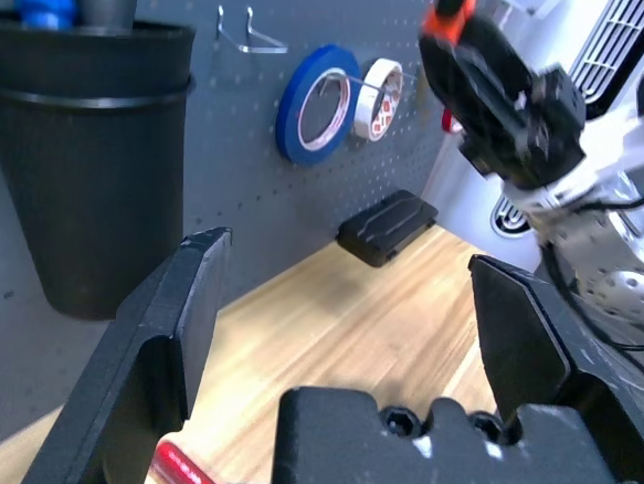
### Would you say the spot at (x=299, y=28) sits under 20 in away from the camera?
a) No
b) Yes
b

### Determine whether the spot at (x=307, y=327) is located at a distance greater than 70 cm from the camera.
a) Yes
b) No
b

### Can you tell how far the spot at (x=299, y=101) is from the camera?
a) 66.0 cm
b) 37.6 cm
b

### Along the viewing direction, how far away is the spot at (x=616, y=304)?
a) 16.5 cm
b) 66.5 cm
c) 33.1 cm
c

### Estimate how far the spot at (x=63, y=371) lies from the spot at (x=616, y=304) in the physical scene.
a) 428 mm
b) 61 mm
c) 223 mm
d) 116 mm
a

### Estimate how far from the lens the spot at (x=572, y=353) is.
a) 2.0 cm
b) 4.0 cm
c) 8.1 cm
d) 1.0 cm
c

